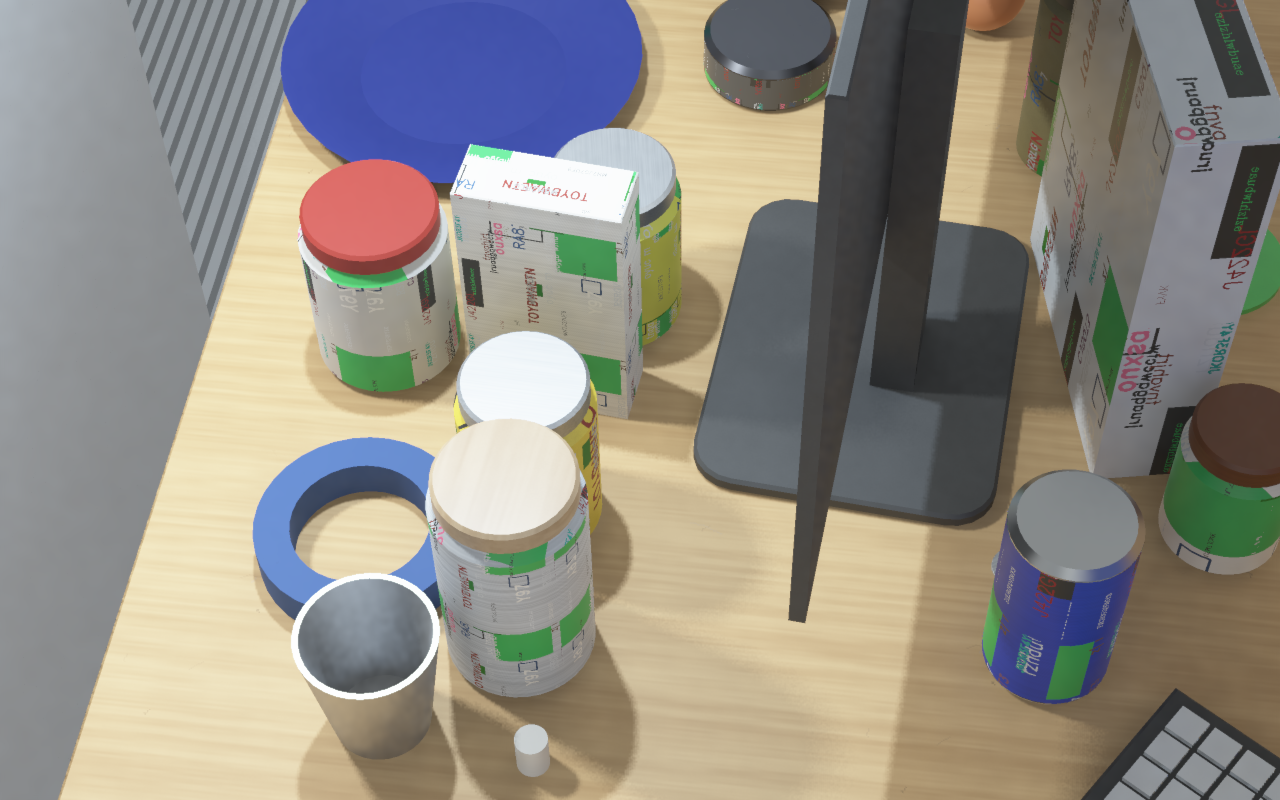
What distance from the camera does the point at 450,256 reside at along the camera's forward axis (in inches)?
47.86

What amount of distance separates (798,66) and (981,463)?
30.8 centimetres

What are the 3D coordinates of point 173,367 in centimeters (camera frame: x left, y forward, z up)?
(43.2, 201.0, 3.0)

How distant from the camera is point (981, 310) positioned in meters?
1.27

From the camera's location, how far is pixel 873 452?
1.21 meters

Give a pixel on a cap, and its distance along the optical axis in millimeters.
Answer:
(532, 750), 1081 millimeters

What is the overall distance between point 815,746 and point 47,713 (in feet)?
2.85

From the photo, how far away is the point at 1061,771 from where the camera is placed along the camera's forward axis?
3.594ft

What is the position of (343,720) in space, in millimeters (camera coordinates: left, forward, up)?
(146, 1067, -157)

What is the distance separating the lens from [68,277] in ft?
5.64

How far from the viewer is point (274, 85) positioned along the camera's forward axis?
8.328 ft

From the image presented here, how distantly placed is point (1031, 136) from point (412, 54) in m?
0.41

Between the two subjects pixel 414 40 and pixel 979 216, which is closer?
pixel 979 216

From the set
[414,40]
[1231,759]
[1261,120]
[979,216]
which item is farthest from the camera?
[414,40]

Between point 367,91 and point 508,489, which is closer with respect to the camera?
point 508,489

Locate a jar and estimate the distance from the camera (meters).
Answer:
(512, 556), 1.026 meters

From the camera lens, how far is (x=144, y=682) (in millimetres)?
1136

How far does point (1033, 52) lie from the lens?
1295 mm

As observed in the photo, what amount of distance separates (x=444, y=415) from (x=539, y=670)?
7.86 inches
